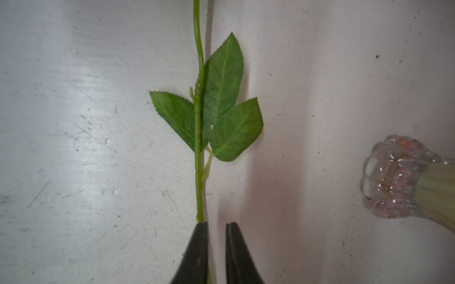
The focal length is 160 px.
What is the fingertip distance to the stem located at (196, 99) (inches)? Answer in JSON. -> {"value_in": 3.4}
